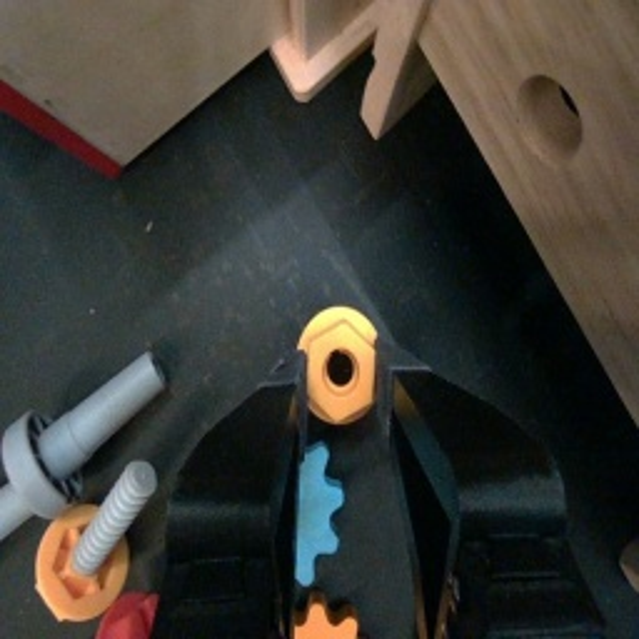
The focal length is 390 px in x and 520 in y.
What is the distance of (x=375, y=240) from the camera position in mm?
143

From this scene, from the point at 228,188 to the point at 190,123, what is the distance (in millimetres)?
23

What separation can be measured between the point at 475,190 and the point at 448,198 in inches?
0.42

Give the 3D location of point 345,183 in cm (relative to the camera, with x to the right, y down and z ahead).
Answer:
(0.9, -3.7, 14.4)

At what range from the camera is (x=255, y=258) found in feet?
0.467

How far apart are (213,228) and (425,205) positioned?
0.078m

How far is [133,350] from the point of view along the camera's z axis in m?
0.140

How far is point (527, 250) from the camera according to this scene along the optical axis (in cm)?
14.4

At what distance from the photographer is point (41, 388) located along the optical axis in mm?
139

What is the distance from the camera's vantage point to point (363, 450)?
0.462 ft

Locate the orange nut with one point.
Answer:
(333, 370)

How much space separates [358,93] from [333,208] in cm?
3.4

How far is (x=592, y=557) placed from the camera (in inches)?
5.50

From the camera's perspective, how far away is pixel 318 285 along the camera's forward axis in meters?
0.142

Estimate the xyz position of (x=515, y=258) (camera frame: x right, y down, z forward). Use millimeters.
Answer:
(72, -16, 144)
